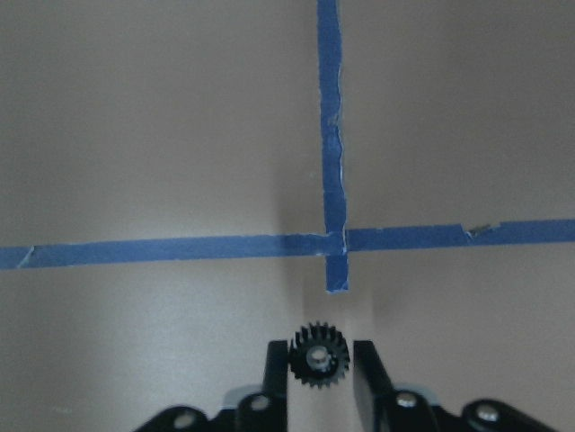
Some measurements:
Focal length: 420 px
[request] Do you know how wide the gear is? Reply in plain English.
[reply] The gear: about 21 mm.
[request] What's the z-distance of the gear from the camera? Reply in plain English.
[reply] I'd say 146 mm.
